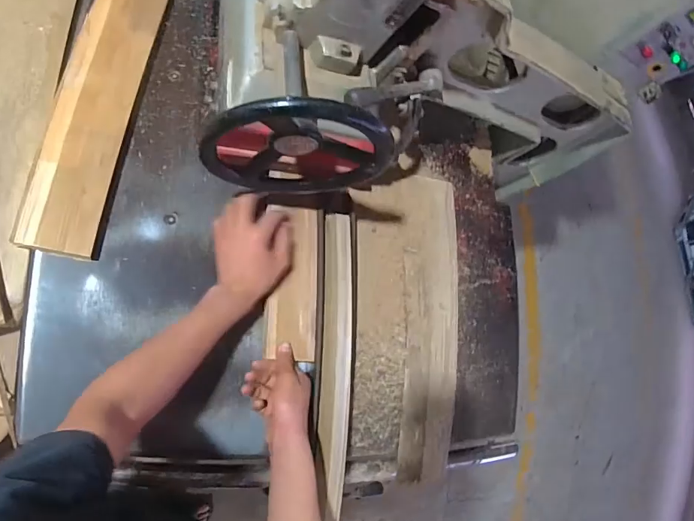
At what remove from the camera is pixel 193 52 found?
687 millimetres

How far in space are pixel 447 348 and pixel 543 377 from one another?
1938mm

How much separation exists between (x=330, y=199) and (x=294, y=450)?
0.379m

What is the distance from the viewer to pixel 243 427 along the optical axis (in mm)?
604

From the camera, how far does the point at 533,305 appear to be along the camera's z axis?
7.858ft

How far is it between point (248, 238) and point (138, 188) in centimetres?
17.6

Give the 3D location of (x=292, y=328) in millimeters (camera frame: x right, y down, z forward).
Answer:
(-76, 95, 645)

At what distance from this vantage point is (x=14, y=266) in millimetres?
499

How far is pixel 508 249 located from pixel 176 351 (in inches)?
28.86

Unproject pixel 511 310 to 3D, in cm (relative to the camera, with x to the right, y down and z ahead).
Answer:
(35.4, 9.9, 92.9)

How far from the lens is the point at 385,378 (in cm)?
73.8

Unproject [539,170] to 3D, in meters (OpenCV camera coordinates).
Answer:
(0.494, -0.213, 1.066)

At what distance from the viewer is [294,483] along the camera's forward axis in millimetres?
496

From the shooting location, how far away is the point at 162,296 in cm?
59.0

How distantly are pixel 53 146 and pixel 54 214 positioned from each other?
10.1 centimetres

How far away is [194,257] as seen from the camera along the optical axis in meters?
0.629

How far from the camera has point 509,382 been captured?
2.928 ft

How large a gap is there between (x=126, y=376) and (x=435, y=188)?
0.630 metres
